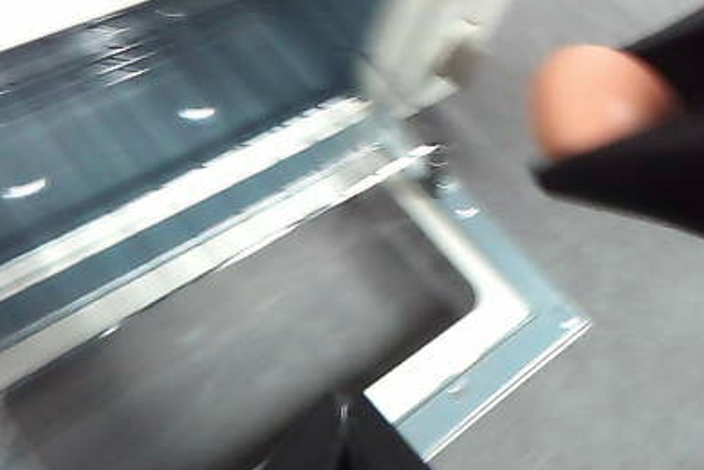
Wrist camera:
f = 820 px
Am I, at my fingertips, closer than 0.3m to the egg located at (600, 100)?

Yes.

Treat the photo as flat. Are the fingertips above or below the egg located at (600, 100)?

Below.

